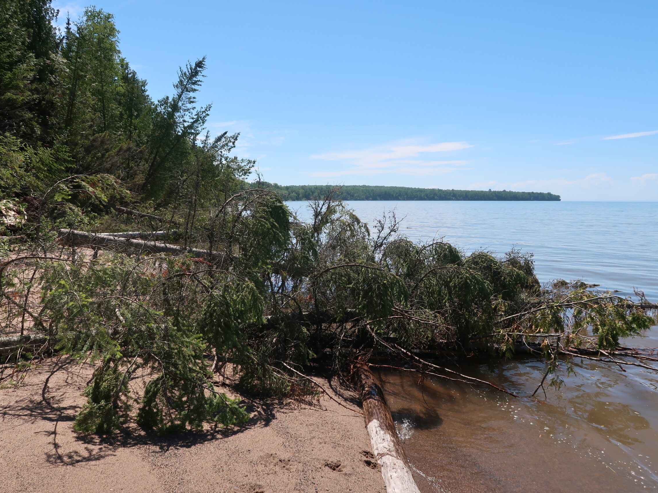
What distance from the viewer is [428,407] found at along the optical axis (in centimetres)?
677

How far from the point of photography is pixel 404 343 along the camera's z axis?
775 centimetres

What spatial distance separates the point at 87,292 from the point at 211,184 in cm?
859

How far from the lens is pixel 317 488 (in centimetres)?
405

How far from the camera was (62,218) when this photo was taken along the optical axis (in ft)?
22.4

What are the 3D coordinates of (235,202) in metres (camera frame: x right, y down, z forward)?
(-1.55, -0.73, 6.90)

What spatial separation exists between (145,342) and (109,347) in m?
0.57

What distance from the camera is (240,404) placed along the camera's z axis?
5634 mm

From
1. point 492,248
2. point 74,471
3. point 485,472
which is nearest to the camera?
point 74,471

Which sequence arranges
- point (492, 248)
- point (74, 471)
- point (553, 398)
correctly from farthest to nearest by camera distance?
1. point (492, 248)
2. point (553, 398)
3. point (74, 471)

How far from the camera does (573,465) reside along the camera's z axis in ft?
17.8

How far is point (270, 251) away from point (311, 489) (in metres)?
3.37

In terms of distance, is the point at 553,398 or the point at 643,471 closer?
the point at 643,471

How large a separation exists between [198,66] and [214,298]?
19.3 m

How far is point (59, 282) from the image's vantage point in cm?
440

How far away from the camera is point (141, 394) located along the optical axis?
5.37 metres

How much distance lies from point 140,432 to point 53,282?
1982mm

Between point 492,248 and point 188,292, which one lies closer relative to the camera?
point 188,292

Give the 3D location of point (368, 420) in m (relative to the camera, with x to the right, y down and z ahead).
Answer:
(0.53, 2.36, 5.57)

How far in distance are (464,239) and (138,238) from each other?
24.2 m

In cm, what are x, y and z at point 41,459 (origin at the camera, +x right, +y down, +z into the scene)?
(-259, 192, 380)

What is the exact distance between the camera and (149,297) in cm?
542

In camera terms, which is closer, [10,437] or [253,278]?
[10,437]
